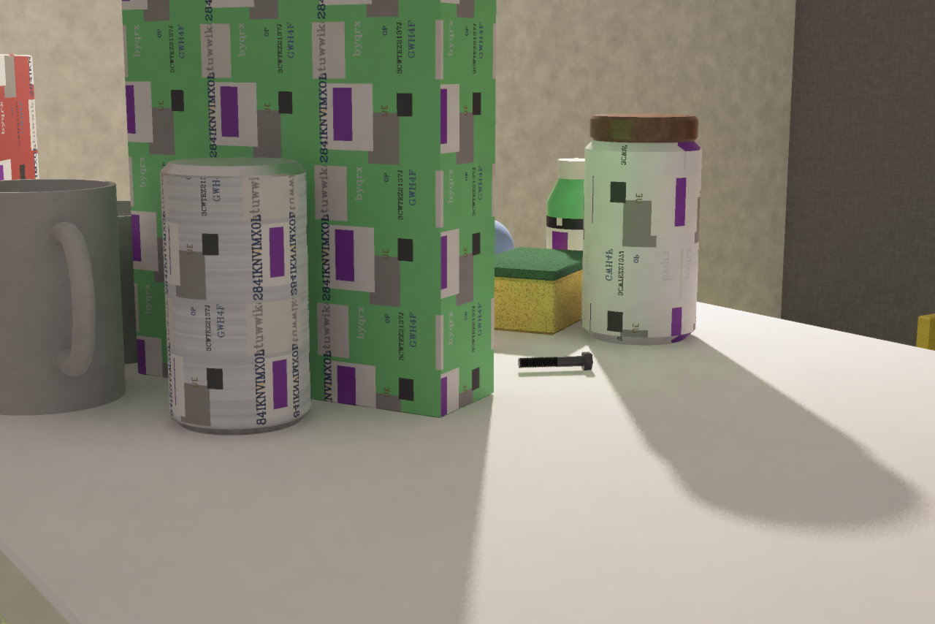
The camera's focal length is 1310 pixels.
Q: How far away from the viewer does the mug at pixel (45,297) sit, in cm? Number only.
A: 62.0
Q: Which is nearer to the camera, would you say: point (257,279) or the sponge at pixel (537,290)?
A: point (257,279)
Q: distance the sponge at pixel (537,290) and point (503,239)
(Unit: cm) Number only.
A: 19.0
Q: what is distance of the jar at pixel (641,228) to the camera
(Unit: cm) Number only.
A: 77.3
